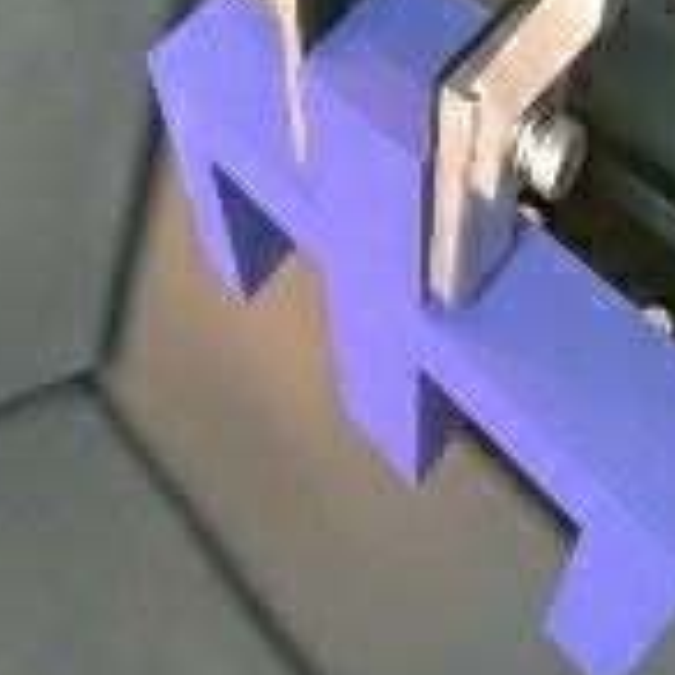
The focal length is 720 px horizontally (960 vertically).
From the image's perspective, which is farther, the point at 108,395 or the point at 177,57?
the point at 108,395

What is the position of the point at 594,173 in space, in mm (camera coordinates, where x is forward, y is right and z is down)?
(203, 73, -35)

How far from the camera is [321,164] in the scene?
0.14 metres

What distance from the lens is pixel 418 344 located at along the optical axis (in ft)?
0.49

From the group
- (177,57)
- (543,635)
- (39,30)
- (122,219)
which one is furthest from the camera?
(122,219)

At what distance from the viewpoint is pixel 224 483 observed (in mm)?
374

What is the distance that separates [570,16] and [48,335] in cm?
36.8

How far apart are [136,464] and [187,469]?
3.4 cm

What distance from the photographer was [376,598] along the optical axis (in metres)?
0.32

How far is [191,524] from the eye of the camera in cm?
39.2

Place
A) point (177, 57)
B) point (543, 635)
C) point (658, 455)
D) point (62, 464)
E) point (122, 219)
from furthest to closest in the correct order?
point (62, 464)
point (122, 219)
point (543, 635)
point (177, 57)
point (658, 455)

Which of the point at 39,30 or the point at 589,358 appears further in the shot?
the point at 39,30

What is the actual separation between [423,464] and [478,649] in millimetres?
130

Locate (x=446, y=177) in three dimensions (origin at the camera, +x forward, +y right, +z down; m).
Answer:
(0.116, 0.018, -0.019)

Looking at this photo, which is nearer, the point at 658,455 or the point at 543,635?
the point at 658,455

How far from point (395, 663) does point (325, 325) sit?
0.12m

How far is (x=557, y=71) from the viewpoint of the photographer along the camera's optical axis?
3.90 inches

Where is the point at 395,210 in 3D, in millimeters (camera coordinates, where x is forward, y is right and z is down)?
(132, 11, -17)

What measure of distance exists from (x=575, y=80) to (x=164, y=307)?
230mm

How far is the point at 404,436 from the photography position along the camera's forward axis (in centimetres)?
18.2

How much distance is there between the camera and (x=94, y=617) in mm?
374

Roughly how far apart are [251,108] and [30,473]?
0.992ft

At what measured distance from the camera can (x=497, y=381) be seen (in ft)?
0.45
